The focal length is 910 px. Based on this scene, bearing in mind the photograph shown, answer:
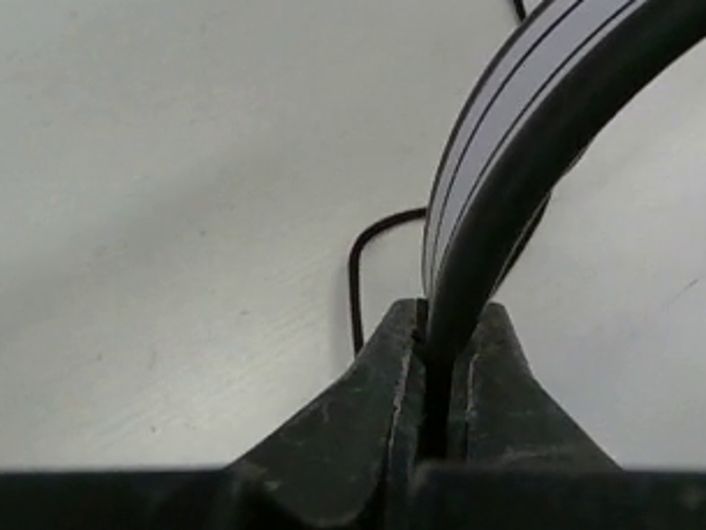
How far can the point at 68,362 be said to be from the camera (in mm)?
366

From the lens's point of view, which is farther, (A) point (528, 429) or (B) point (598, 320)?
(B) point (598, 320)

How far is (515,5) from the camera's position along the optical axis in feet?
1.53

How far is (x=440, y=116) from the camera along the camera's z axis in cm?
43.6

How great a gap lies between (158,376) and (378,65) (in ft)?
0.58

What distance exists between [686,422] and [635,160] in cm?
13.4

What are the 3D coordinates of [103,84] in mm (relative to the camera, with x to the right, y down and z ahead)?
(-106, -78, 407)

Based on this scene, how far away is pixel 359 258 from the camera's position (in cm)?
40.3

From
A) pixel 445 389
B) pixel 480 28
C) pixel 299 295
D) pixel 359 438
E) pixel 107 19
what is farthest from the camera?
pixel 480 28

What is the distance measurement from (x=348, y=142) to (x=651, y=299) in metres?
0.16

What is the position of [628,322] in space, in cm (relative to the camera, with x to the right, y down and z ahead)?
(13.0, 2.8, 41.9)

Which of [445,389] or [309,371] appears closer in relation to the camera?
[445,389]

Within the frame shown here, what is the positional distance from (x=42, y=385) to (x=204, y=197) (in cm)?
9.8

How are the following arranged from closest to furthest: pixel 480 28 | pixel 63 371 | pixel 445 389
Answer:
pixel 445 389
pixel 63 371
pixel 480 28

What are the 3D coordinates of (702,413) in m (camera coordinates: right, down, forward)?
(0.163, 0.070, 0.410)

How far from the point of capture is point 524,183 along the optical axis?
0.10m

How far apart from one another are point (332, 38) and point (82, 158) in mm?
128

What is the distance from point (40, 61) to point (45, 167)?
0.05 metres

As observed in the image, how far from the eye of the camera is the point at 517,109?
11.0 cm

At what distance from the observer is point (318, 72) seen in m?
0.43

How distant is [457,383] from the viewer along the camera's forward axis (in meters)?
0.11

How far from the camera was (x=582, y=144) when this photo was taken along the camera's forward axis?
0.337 ft

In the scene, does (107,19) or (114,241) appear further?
(107,19)
